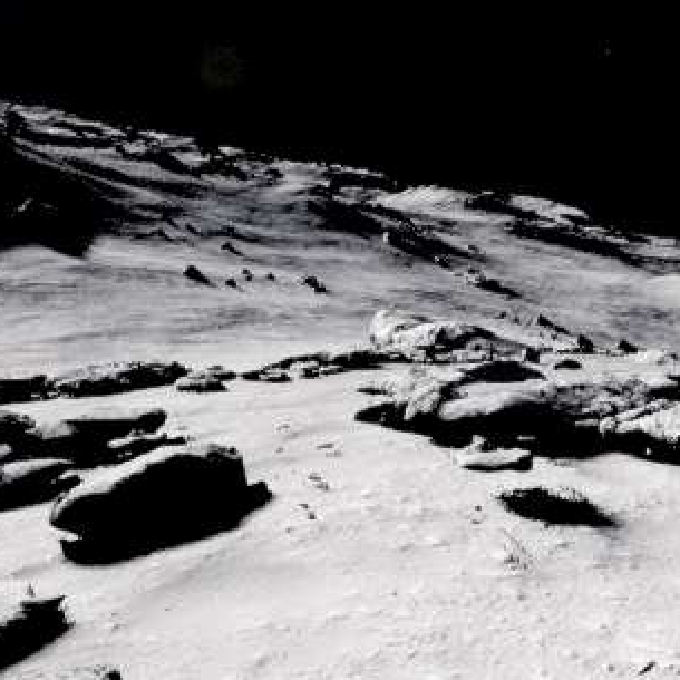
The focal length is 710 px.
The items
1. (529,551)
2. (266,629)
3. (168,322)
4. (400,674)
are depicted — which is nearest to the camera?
(400,674)

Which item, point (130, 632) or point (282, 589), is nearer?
point (130, 632)

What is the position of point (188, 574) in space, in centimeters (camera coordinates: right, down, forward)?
(-75, 111, 382)

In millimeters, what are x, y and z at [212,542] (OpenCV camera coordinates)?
(-709, 1090, 4297)

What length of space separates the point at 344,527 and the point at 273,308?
5485 cm

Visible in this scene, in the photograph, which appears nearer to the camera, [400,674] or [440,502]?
[400,674]

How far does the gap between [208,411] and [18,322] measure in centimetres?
3902

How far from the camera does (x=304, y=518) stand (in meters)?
4.54

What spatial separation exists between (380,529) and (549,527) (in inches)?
37.3

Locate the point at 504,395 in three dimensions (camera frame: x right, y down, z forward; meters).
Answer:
(1.51, 0.46, 6.75)

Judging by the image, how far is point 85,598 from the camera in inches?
145

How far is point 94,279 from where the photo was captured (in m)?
58.6

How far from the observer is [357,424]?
26.0 ft

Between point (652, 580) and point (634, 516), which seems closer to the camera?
point (652, 580)

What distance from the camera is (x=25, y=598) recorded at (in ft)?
10.9

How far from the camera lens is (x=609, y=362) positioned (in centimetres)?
2496

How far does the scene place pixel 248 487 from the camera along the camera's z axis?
5607mm

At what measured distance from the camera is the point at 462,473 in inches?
219

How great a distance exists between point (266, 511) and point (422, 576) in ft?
5.12

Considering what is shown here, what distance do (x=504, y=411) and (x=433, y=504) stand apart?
2038 mm

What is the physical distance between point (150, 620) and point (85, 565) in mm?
1101

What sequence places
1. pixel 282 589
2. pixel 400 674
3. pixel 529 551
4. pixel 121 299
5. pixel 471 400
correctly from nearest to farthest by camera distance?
pixel 400 674 < pixel 282 589 < pixel 529 551 < pixel 471 400 < pixel 121 299

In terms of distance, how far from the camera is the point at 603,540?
13.2ft
